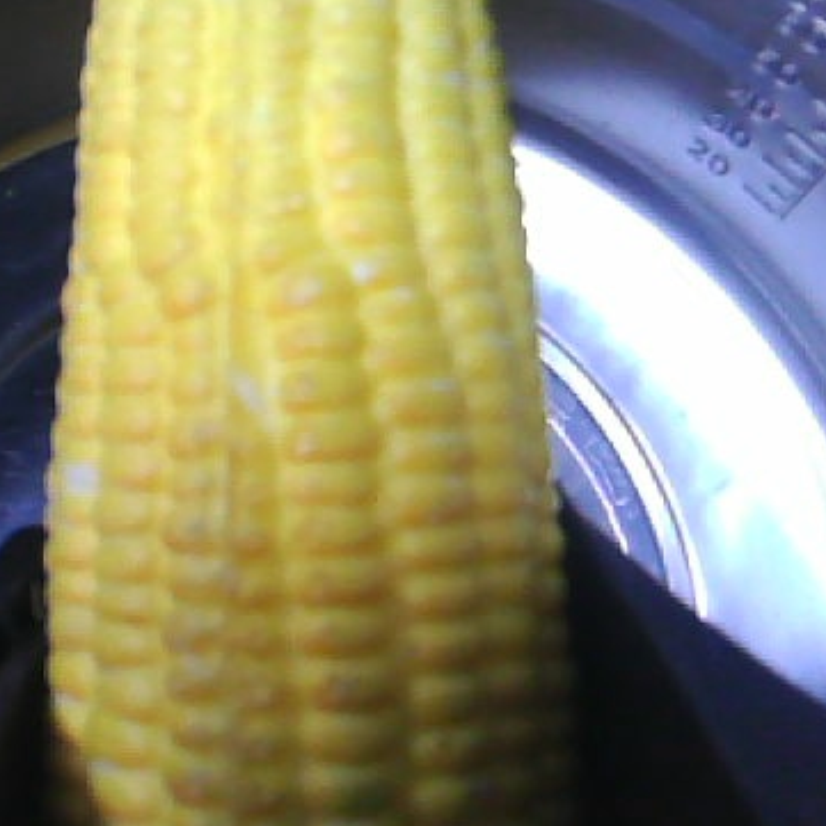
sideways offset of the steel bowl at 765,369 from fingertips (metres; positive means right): 0.07
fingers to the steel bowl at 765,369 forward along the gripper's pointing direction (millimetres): 59
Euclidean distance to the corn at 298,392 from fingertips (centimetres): 4
